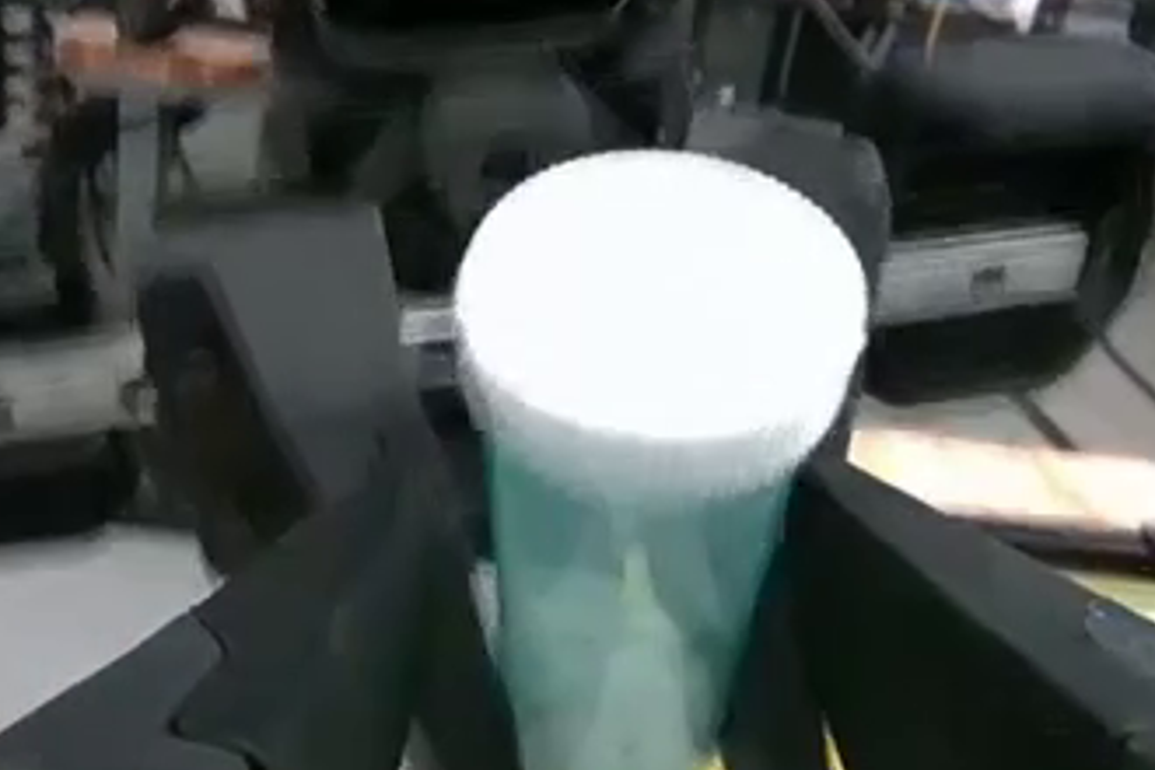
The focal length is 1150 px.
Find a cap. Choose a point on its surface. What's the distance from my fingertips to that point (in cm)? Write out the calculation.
Where the fingertips would meet: at (629, 518), depth ≈ 10.9 cm
Cap: at (663, 316), depth ≈ 7.3 cm
Forward = object depth − fingertip depth = 7.3 − 10.9 = -3.6 cm
Right of the fingertips ≈ -0.1 cm
Down from the fingertips ≈ -1.9 cm
Straight-line distance = √(forward² + right² + down²) = √((-3.6)² + (-0.1)² + (-1.9)²) = 4.1 cm
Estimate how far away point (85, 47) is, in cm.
142.9
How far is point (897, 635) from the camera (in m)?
0.09
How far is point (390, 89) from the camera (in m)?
0.15
